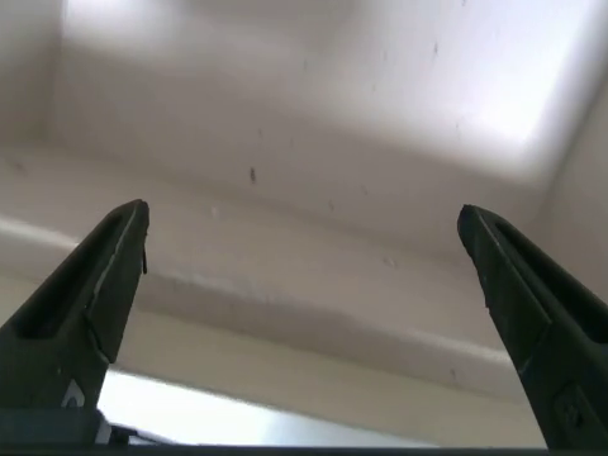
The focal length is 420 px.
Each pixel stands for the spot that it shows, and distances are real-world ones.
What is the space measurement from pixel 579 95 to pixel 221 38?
0.763 feet

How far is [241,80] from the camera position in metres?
0.261

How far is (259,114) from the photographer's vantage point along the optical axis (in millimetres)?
268

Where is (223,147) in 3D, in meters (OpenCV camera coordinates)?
(-0.053, -0.052, 0.270)

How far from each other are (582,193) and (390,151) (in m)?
0.118

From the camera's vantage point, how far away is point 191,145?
268mm

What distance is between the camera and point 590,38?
27.4cm

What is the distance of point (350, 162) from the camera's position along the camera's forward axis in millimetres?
282

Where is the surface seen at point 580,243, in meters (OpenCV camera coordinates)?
(0.165, 0.009, 0.260)

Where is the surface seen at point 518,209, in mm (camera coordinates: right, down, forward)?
(149, -13, 300)

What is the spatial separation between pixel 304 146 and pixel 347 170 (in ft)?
0.109

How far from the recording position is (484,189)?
0.296 metres

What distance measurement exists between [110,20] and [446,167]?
0.764 feet

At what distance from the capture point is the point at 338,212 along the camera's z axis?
11.31 inches

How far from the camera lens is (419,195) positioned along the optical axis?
0.959 feet

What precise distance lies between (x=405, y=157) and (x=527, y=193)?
9.0cm

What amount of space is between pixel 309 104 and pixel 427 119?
79mm

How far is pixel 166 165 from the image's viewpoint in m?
0.268
